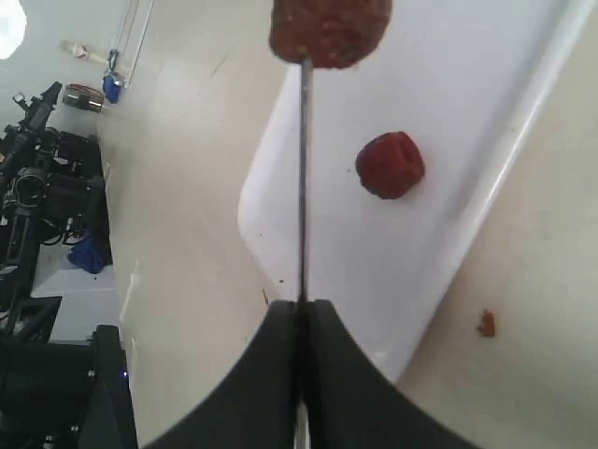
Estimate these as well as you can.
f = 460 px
does the surface at x=172, y=299 exceed 200 millimetres in distance from the camera -> Yep.
Next: the surface at x=450, y=106 or the surface at x=323, y=397, which is closer to the camera? -> surface at x=323, y=397
Need to know if the surface at x=342, y=273 is further from the camera than the date @ x=391, y=165. -> Yep.
which is nearer, the surface at x=437, y=371 or the surface at x=176, y=258 -> surface at x=437, y=371
Please report the distance between the lens and the surface at x=444, y=296. Report lengths in mm. -> 165
What's the distance between the surface at x=450, y=106 and the surface at x=342, y=273 in mm? -> 88
In the actual world, the date @ x=391, y=165 is how far from the surface at x=437, y=371 in mm? -> 76
